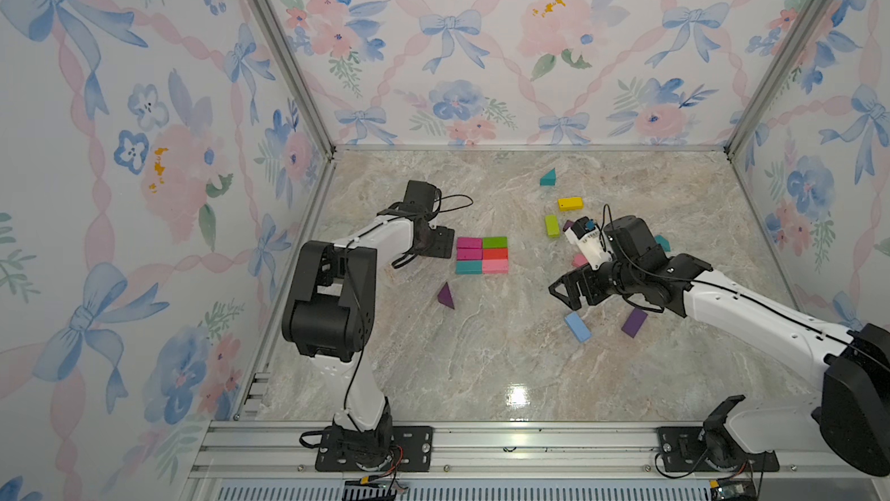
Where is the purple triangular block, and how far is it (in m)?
(444, 296), 0.923 m
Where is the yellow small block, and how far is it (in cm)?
(565, 205), 109.8 cm
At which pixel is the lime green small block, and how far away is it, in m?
(552, 222), 1.063 m
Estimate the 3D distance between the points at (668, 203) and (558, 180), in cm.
29.6
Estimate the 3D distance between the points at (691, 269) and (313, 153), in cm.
103.7
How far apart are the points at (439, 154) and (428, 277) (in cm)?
39.0
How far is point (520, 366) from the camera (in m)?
0.854
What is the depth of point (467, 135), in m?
1.239
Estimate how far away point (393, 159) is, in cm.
121.1
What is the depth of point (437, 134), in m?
1.235
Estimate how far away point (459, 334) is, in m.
0.894
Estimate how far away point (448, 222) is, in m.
1.073
